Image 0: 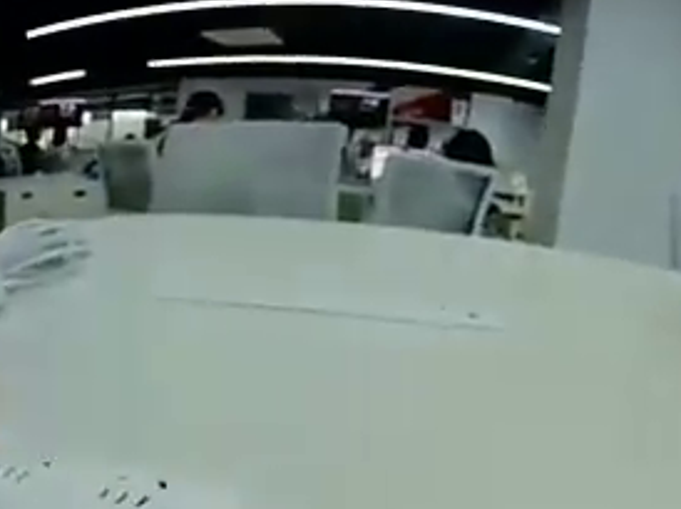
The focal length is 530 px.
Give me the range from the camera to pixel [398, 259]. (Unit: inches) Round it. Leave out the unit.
25
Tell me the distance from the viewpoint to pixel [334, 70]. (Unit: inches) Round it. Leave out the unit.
201
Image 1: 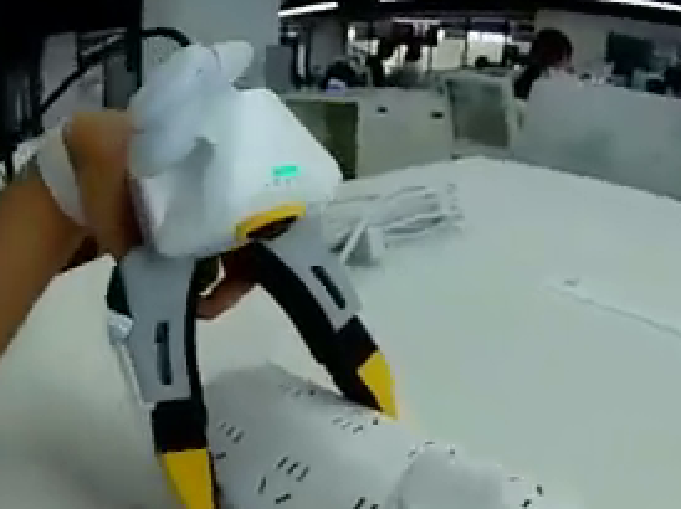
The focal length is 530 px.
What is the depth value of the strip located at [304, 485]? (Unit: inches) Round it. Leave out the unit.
8
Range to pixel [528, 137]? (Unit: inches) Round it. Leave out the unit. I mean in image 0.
187
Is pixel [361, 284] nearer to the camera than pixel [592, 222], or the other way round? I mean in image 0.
pixel [361, 284]
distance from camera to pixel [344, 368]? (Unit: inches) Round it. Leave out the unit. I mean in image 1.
10
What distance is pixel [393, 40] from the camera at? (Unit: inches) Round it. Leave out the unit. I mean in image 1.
199
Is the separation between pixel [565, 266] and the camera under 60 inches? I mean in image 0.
yes
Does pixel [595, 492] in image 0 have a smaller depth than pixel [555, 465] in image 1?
yes
